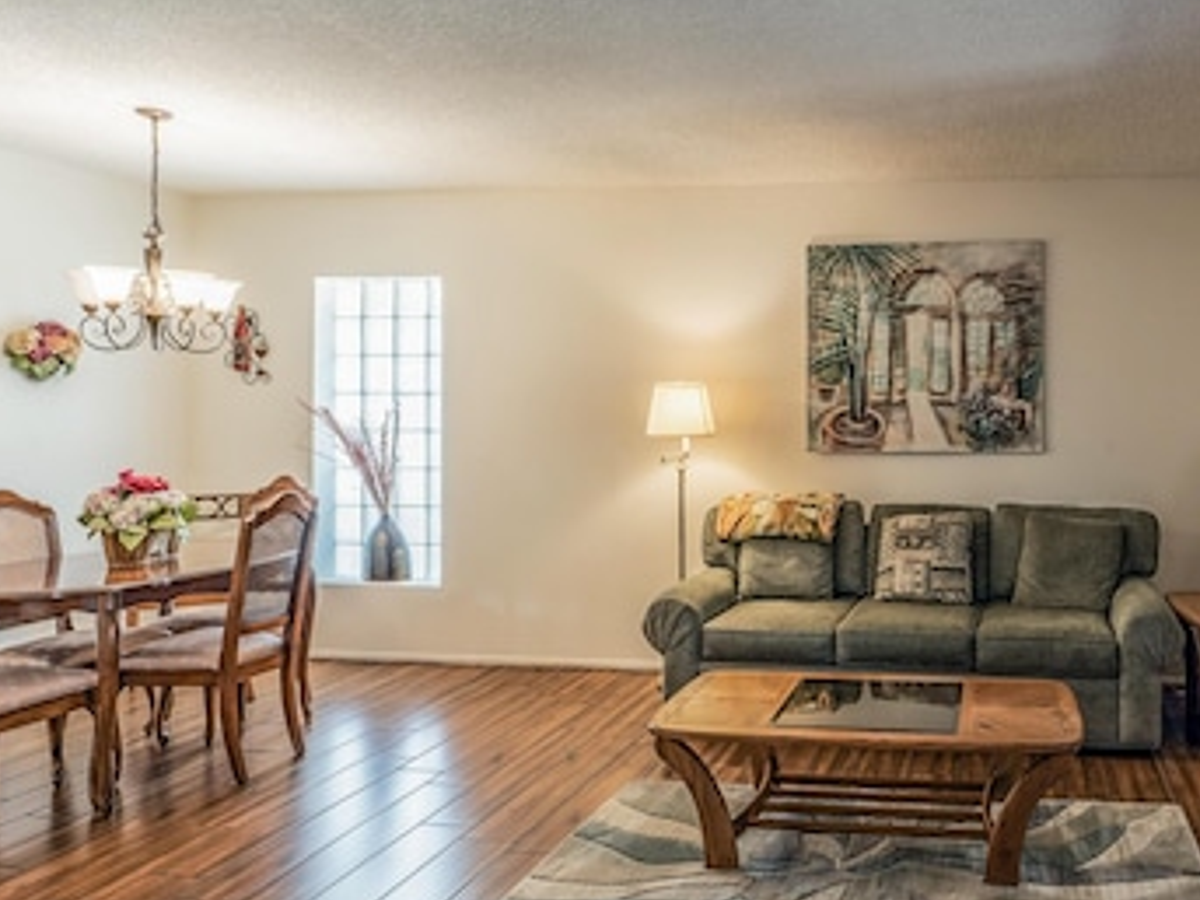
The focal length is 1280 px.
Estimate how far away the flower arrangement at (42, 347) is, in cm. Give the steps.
Edge pixels: (2, 348), (82, 348)
Actual size ≈ 36.3 cm
Apparent size = 82 - 2 = 80 px
Depth = focal length · actual size / apparent size = 1280 · 36.3 / 80 = 580.8 cm
